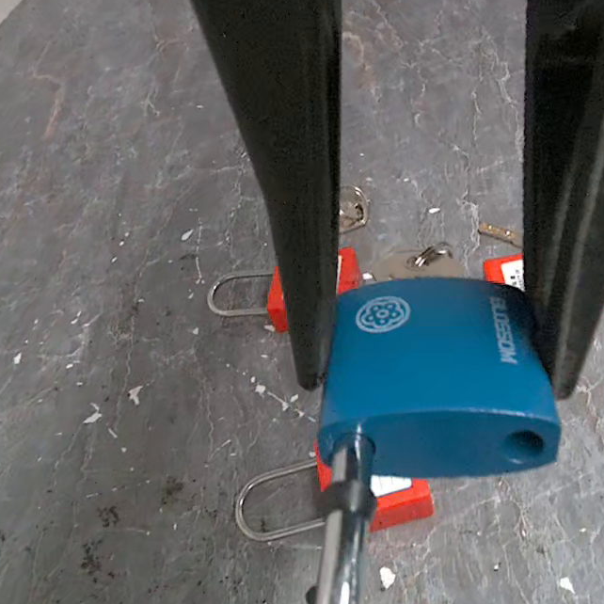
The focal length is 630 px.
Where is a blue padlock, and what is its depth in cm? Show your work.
Position in the image: (437, 374)
Edges: (326, 378), (548, 378)
Size in the image = 548 - 326 = 222 px
Real size ≈ 3.5 cm
Distance from the camera = focal length × real size / size in the image = 630 × 3.5 / 222 = 9.9 cm
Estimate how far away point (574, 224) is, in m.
0.092
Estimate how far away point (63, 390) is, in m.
0.358
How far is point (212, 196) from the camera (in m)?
0.433
